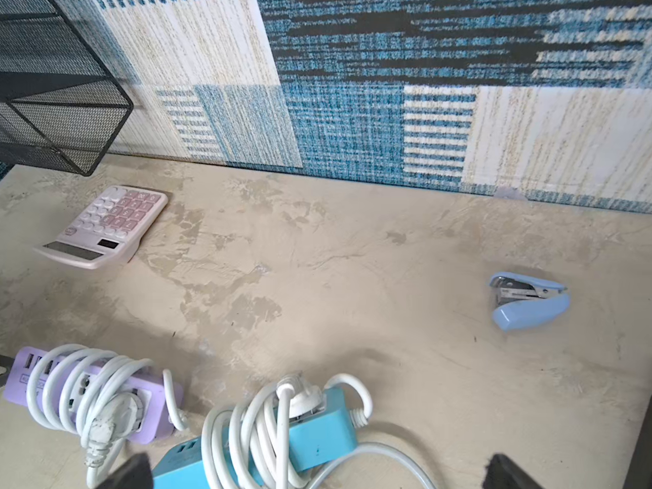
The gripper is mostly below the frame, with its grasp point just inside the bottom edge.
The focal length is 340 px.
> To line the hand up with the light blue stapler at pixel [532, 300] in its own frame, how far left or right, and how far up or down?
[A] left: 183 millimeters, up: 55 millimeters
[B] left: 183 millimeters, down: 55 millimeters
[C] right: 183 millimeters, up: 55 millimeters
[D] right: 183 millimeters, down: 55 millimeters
D
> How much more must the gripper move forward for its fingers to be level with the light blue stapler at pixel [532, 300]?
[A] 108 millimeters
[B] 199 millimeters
B
